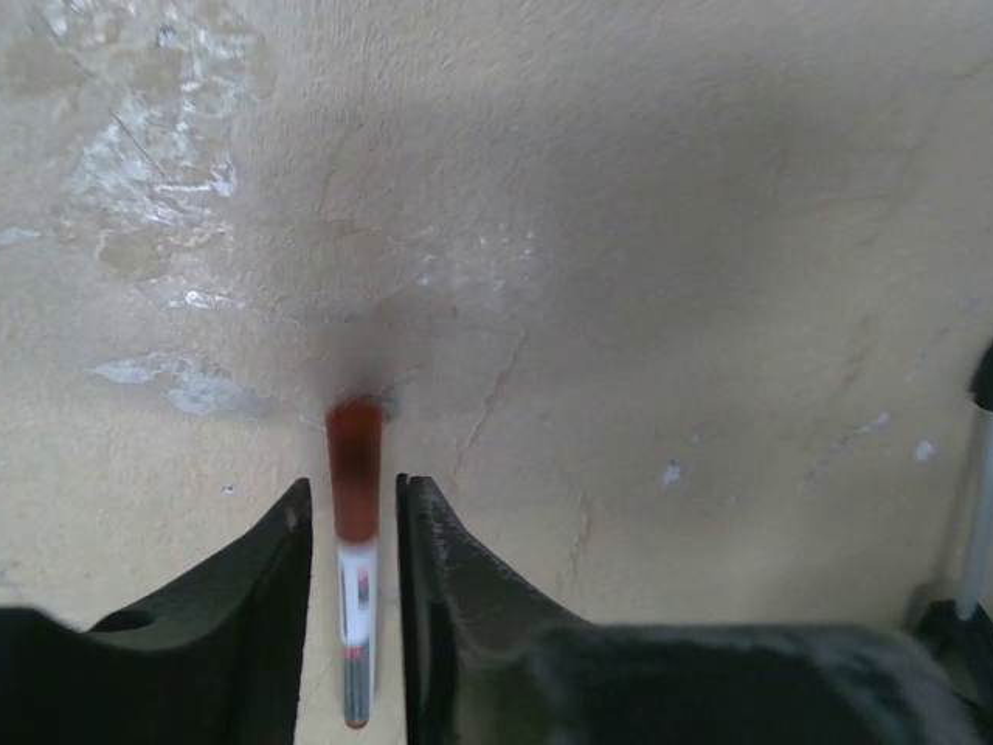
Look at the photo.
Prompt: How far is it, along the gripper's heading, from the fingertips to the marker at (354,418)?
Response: approx. 19 mm

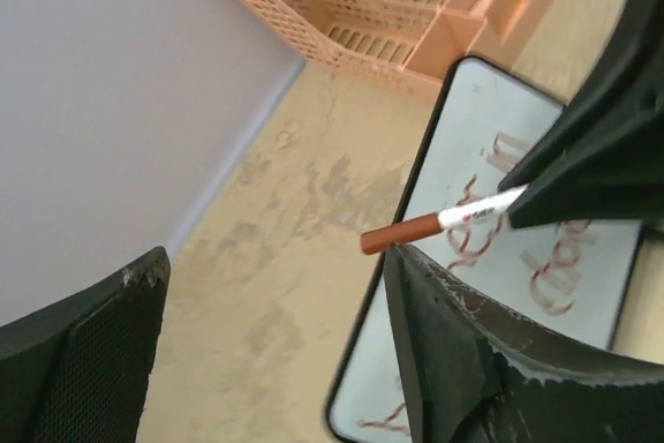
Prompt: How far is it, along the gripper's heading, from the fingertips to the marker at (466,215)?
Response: approx. 65 mm

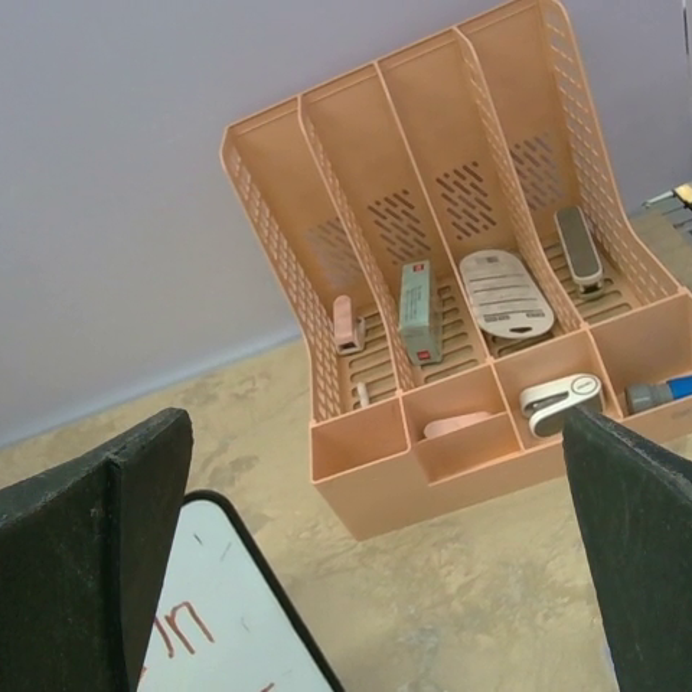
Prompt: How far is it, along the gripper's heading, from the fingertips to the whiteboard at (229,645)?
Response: approx. 14 mm

